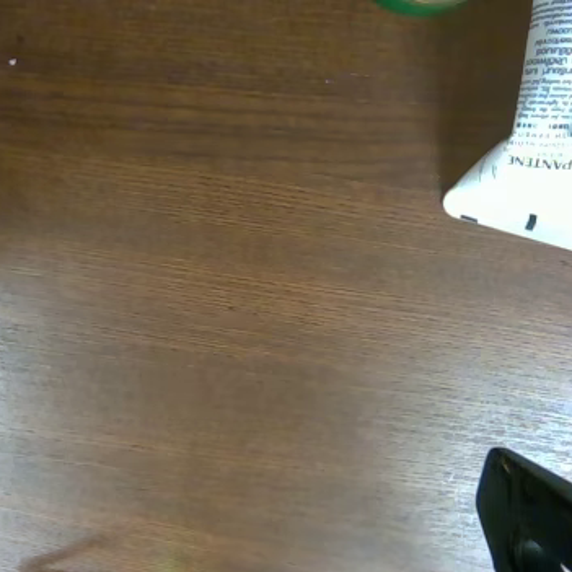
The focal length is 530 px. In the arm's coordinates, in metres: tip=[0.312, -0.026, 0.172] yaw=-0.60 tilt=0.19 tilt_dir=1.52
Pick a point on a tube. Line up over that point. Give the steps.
Tube: at (548, 189)
Spot straight below the gripper: (255, 256)
Offset right in the image ≈ 0.115 m
Offset up in the image ≈ 0.040 m
Image right, in the arm's axes = (cos(yaw), sin(yaw)) = (cos(-0.60), sin(-0.60)) = (0.825, -0.565)
Image up, in the arm's axes = (-sin(yaw), cos(yaw)) = (0.565, 0.825)
Move = offset right × image right + offset up × image up = 0.115 × (0.825, -0.565) + 0.040 × (0.565, 0.825) = (0.117, -0.032) m
Goal = tip + move = (0.312, -0.026) + (0.117, -0.032) = (0.429, -0.058) m
Length of the move = √(0.117² + (-0.032)²) = 0.121 m
Already lined up (within 0.02 m)? 0.121 ≥ 0.02, so no
